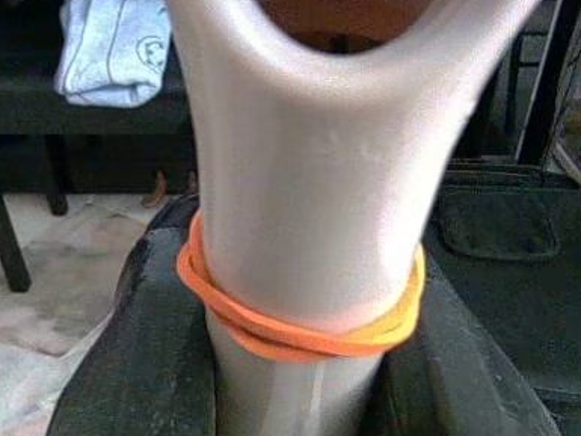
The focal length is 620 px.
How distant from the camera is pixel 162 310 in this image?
0.229 feet

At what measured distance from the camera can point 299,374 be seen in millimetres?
64

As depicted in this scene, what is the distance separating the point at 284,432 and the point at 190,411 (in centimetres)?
1.7

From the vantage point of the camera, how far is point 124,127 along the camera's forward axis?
875mm

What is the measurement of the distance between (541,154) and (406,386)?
1.157 metres

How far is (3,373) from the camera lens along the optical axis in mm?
970

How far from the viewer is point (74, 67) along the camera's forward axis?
81.4 centimetres

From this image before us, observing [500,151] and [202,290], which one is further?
[500,151]

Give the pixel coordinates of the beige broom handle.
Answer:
[307, 174]

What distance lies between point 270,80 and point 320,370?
0.097 feet

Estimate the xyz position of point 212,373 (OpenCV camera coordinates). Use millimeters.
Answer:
(-9, 17, 67)

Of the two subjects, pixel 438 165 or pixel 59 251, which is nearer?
pixel 438 165

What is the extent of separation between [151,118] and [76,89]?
0.111m

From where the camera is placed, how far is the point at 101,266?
1.174 metres

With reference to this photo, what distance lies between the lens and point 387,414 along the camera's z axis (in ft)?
0.214

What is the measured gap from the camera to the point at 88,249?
1207 mm

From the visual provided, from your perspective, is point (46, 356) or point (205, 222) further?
point (46, 356)

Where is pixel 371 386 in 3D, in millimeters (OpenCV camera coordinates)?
(9, 19, 71)
